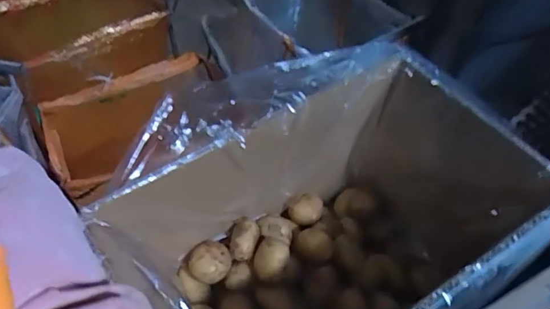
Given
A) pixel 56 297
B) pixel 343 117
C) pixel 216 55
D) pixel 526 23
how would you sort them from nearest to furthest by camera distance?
pixel 56 297
pixel 343 117
pixel 216 55
pixel 526 23

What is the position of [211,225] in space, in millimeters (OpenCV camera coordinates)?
(-79, 88, 552)

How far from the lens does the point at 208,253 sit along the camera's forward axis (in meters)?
0.547

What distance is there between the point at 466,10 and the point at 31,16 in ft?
3.375

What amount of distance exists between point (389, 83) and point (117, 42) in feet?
1.559

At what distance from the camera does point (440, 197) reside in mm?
595

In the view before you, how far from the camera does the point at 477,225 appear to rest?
1.735 ft

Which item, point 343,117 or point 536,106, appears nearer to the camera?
point 343,117

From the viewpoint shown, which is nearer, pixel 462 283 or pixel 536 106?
pixel 462 283

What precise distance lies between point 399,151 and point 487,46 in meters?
0.596

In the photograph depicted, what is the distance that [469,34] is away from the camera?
1.080 meters

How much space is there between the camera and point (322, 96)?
0.517 metres

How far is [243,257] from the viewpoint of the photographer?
0.559 m

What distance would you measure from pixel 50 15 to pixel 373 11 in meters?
0.779

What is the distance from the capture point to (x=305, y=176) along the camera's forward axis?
2.014 feet

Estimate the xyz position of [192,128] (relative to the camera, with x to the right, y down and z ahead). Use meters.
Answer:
(-0.087, -0.026, 0.479)

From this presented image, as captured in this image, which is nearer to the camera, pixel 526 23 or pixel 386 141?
pixel 386 141

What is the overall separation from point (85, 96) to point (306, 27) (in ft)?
1.761

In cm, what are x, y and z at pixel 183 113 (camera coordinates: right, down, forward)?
(-9.7, -4.2, 47.8)

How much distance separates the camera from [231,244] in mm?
571

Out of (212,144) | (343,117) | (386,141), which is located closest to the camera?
(212,144)

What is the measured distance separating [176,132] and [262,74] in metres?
0.123

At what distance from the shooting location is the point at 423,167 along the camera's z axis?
59.3 centimetres
